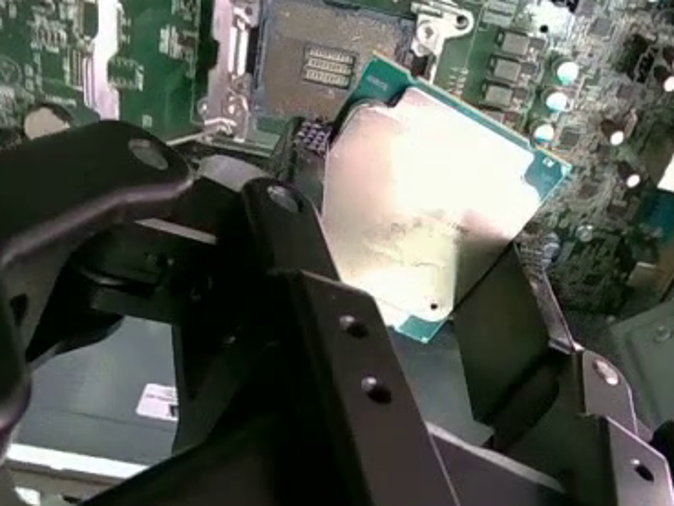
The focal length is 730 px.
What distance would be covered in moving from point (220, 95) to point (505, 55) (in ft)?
0.38

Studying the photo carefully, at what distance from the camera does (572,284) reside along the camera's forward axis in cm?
34.6

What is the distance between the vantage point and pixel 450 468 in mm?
88

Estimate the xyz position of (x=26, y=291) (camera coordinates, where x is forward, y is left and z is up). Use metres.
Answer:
(0.086, 0.037, -0.005)

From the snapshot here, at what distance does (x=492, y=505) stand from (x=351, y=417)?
0.94 inches

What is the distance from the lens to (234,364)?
10.2cm

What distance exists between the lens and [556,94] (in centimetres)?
29.2

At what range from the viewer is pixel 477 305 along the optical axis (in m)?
0.16

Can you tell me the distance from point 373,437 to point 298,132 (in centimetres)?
8.5

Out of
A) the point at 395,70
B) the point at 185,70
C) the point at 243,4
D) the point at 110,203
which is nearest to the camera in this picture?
the point at 110,203

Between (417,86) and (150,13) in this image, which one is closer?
(417,86)

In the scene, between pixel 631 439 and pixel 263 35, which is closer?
pixel 631 439

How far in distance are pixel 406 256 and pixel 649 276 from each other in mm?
198

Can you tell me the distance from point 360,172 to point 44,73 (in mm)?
214

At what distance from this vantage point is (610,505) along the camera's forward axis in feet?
0.28

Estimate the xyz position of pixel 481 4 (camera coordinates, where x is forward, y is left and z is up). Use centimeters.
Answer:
(28.4, -5.5, 9.4)

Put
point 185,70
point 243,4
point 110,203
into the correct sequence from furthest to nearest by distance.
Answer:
1. point 185,70
2. point 243,4
3. point 110,203

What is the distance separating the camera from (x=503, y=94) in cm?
29.5

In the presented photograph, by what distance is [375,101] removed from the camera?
0.14m

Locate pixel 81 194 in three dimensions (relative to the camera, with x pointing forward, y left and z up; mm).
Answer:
(94, 33, 7)

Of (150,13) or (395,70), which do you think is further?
(150,13)

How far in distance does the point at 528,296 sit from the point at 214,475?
0.09m

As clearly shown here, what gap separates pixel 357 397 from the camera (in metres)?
0.08
